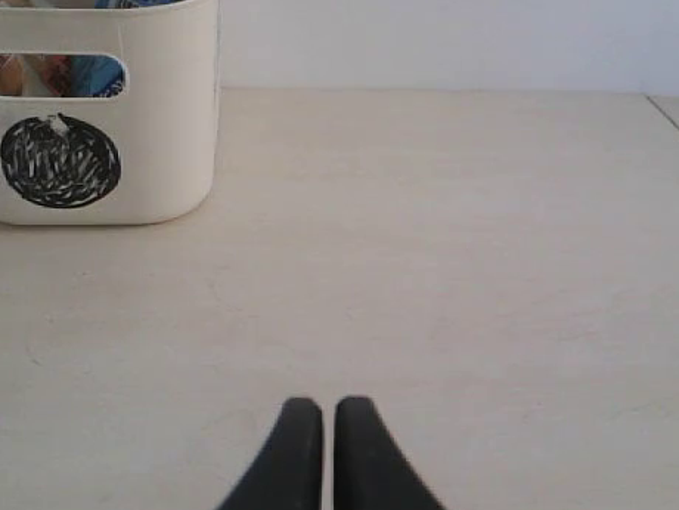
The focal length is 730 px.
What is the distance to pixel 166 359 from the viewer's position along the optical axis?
38.1cm

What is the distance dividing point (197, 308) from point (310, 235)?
9.9cm

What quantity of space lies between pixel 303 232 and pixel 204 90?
110 mm

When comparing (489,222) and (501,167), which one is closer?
(489,222)

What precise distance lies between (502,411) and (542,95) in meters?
0.406

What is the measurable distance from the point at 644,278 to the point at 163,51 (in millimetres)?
319

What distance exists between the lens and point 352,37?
2.104 ft

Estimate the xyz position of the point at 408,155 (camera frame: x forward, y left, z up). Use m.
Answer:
(0.576, -0.054, 0.078)

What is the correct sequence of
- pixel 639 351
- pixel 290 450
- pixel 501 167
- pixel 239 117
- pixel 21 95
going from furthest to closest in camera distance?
pixel 239 117 → pixel 501 167 → pixel 21 95 → pixel 639 351 → pixel 290 450

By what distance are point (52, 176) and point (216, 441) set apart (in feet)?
0.667

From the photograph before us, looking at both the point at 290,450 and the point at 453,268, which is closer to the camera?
the point at 290,450

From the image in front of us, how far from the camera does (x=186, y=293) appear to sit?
425 mm

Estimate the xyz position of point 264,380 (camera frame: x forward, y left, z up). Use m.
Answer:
(0.371, 0.038, -0.064)

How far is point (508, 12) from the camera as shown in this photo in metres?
0.636

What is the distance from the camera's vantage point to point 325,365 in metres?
0.382

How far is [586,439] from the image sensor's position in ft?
1.150

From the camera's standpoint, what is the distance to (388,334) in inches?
15.92

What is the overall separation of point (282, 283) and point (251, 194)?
0.105 m

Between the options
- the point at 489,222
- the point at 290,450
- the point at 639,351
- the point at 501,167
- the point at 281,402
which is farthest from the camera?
the point at 501,167

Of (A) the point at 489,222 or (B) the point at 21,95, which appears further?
(A) the point at 489,222

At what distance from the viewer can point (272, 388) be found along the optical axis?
0.368 meters

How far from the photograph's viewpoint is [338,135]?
599 mm

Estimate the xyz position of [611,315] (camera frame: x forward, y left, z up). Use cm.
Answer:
(42.6, -15.9, -3.5)
